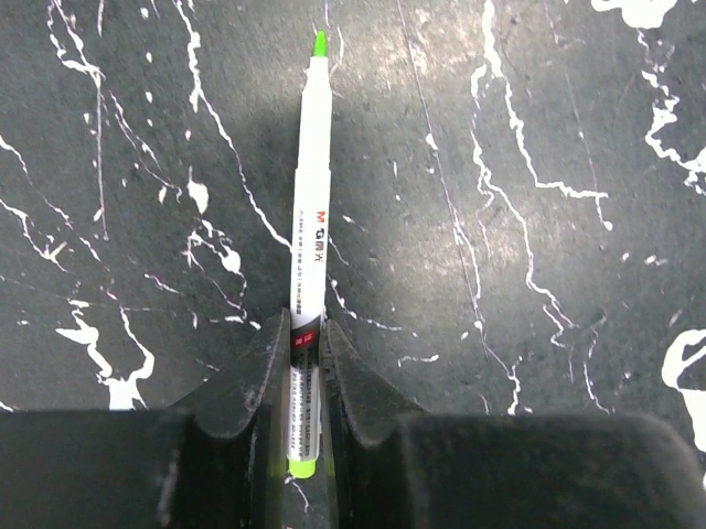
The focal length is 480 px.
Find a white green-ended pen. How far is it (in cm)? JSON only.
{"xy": [311, 176], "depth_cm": 13.1}
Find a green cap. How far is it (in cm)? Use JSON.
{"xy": [321, 35], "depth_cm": 12.7}
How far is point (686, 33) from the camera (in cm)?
12.5
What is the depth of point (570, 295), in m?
0.146
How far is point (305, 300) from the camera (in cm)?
13.9
